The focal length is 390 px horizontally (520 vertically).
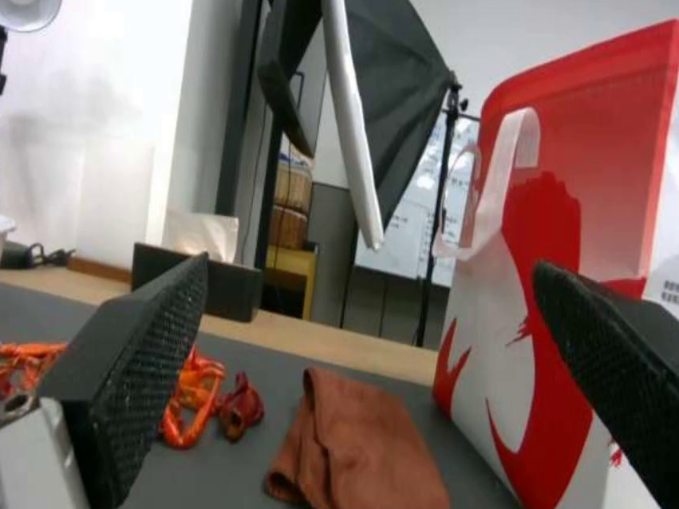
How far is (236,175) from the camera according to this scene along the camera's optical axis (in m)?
1.006

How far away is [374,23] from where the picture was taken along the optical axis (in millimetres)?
1034

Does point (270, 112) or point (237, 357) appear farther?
point (270, 112)

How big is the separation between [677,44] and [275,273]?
7.600 feet

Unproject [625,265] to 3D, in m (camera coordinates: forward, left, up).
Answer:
(0.265, -0.195, -0.005)

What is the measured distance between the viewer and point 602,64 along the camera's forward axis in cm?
30.2

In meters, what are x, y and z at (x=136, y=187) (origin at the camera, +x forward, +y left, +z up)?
(0.849, 0.451, 0.110)

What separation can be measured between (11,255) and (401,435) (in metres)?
0.752

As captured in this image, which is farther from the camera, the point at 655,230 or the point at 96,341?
the point at 655,230

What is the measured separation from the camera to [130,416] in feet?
0.251

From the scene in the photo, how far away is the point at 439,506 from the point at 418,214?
2232 millimetres

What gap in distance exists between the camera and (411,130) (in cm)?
108.4

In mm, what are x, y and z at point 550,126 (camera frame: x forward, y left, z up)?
(342, -185, 85)

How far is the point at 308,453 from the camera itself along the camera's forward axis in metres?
0.304

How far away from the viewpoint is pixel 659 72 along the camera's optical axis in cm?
26.2

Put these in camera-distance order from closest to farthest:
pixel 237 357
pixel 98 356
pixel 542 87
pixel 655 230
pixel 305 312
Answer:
pixel 98 356 < pixel 655 230 < pixel 542 87 < pixel 237 357 < pixel 305 312

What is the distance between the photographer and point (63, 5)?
865mm

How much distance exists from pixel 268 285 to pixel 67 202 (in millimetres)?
1640

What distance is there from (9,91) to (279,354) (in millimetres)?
821

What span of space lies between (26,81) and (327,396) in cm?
94.2

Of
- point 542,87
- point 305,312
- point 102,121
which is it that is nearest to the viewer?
point 542,87

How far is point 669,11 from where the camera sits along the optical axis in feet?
8.629
